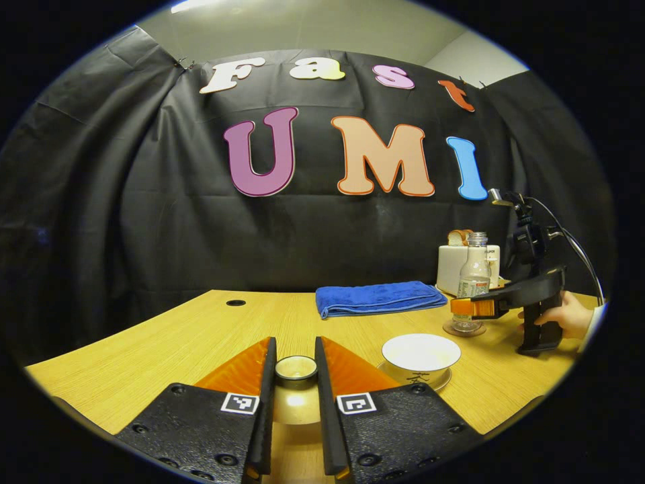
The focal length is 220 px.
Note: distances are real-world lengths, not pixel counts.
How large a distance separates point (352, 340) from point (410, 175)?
1.924ft

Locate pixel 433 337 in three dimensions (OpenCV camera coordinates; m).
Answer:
(0.133, 0.122, 0.204)

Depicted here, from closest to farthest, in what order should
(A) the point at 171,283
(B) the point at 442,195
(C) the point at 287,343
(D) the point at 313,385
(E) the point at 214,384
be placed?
(E) the point at 214,384 → (D) the point at 313,385 → (C) the point at 287,343 → (A) the point at 171,283 → (B) the point at 442,195

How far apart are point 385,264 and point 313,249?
0.23 m

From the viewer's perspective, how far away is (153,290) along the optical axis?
1.548 ft

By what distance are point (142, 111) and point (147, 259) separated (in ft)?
1.91

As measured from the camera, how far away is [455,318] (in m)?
0.31

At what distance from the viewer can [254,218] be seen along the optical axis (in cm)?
64.2

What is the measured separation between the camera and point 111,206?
1.172 feet

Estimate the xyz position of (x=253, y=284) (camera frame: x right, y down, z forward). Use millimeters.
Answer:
(-219, 156, 651)

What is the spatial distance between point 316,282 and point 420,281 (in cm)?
34.9

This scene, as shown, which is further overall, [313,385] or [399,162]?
[399,162]

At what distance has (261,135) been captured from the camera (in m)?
0.59

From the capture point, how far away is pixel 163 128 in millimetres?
482

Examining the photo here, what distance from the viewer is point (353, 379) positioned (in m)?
0.09

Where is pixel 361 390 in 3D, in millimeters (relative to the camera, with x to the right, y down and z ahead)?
(21, 76, 75)

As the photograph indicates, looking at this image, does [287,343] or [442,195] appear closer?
[287,343]

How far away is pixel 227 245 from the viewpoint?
24.93 inches

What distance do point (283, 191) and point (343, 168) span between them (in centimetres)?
20.4

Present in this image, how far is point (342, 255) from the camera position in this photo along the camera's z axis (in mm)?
650

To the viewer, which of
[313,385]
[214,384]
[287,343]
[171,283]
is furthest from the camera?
[171,283]

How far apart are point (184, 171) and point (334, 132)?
51.8 cm

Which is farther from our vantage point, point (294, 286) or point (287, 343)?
point (294, 286)
